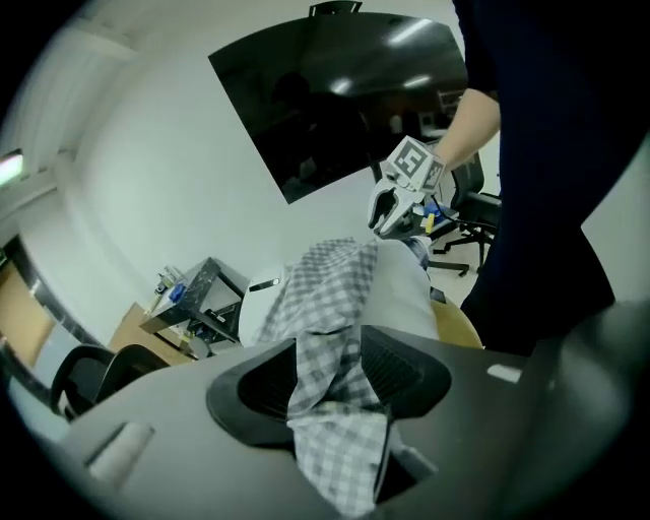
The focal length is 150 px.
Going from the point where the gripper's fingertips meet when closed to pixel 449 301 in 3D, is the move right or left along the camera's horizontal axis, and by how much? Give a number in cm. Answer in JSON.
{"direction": "right", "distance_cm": 31.9}

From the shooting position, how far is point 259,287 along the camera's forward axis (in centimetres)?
109.2

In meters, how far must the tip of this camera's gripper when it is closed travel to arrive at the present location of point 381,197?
0.301

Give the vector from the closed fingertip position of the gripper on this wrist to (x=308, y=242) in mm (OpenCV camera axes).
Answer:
(-160, -155, 1094)

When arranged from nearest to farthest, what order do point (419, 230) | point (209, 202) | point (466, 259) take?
1. point (419, 230)
2. point (209, 202)
3. point (466, 259)

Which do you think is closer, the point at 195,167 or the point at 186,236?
the point at 195,167

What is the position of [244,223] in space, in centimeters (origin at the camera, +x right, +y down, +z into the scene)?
(-60.3, -22.5, 102.0)

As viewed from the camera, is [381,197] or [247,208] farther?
[247,208]

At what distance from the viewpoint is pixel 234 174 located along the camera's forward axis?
2.697ft

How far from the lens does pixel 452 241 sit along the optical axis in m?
1.189

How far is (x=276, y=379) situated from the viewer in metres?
0.065

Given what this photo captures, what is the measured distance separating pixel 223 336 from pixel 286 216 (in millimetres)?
1096

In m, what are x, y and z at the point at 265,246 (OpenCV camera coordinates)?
(-0.486, -0.068, 1.154)

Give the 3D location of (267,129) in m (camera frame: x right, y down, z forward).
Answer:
(-0.210, -0.442, 0.429)

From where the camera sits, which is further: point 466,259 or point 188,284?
point 466,259

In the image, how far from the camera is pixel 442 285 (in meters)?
1.034

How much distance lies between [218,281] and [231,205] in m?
0.728

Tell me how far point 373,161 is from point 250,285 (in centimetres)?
118.1

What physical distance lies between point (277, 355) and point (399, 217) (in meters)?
0.308

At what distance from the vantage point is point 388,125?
19.03 inches

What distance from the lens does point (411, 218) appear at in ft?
2.630

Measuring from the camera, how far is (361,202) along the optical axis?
3.583ft

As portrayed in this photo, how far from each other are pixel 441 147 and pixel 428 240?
246mm

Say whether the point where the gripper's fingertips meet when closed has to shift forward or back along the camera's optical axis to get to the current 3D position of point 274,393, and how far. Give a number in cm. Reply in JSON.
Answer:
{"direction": "back", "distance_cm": 4.9}

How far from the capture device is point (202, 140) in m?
0.657

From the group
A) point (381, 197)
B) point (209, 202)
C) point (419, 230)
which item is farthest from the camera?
point (209, 202)

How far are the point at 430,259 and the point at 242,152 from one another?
5.575 feet
